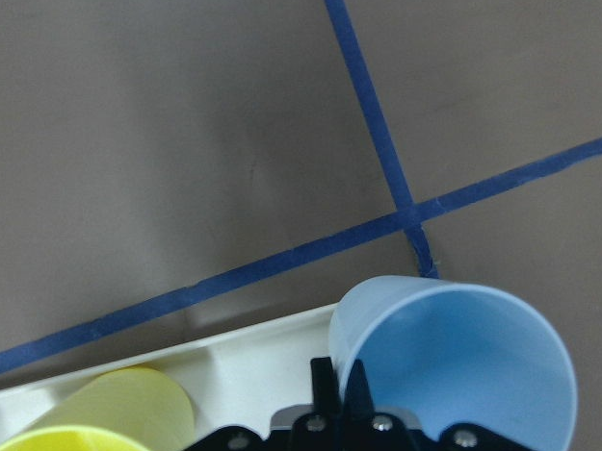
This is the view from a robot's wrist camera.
Relative to the camera, the spot at pixel (365,56) sits at a depth of 9 inches.
Relative to the camera, the spot at pixel (48,260) sits at a depth of 8 inches.
Relative to the camera, the spot at pixel (379,383) sits at a depth of 9 inches.
Relative to the camera, the spot at pixel (477,333) sits at a depth of 8 inches.
Relative to the camera, the spot at pixel (575,147) sits at a depth of 10 inches.
